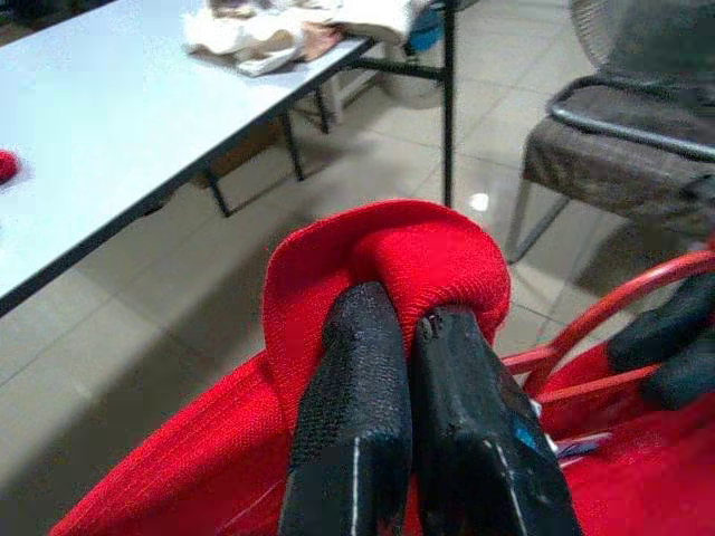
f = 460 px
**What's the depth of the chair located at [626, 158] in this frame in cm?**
90

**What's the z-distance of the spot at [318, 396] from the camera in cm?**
6

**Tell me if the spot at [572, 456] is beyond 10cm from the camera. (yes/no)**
Yes.

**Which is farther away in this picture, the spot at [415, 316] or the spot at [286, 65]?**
spot at [286, 65]

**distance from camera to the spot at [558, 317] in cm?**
115

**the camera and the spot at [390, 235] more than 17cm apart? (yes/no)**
No.

